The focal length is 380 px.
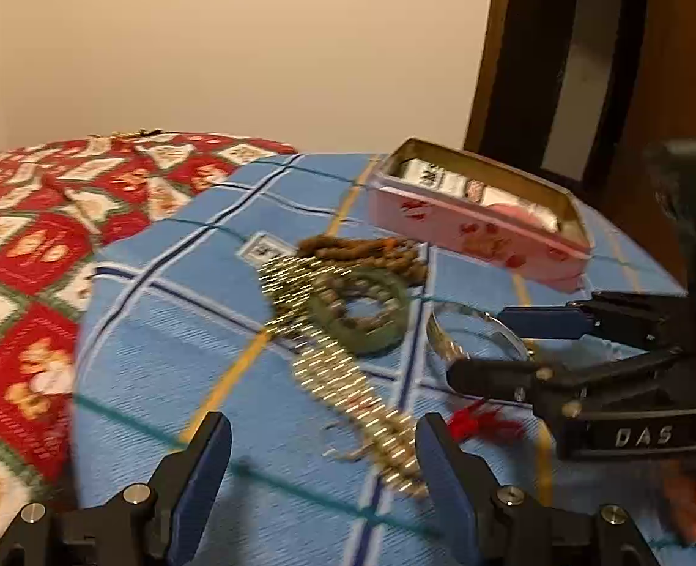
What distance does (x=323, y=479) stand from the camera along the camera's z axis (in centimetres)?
13.0

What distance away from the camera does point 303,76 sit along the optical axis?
1.241 m

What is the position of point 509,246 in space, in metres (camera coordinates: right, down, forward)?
(0.130, -0.031, 0.284)

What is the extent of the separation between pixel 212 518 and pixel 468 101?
4.752 feet

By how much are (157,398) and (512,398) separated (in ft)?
0.489

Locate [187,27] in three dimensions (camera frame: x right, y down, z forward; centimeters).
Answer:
(-58.9, -101.4, 111.8)

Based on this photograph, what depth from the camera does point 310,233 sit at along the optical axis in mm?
288

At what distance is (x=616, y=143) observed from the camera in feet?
7.851

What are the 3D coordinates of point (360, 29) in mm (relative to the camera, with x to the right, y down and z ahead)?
(61, -906, 1122)

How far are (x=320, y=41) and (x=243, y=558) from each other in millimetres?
1436

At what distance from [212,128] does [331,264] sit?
4.617 feet

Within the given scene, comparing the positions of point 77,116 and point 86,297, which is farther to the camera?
point 77,116

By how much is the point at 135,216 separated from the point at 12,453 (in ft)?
0.764

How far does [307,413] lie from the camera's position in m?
0.156

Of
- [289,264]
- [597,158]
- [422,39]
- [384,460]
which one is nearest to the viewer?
[384,460]

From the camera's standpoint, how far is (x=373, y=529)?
0.115 meters

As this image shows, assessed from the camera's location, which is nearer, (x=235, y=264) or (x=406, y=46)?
(x=235, y=264)

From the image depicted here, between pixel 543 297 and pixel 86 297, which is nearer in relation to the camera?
pixel 86 297

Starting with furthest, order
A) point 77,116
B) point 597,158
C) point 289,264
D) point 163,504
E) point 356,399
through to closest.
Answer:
point 597,158 > point 77,116 > point 289,264 > point 356,399 > point 163,504

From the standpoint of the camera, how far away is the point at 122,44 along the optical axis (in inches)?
44.59

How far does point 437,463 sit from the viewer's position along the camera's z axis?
9.3 cm

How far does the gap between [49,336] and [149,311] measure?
0.273 ft

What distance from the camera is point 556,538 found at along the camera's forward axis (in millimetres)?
59
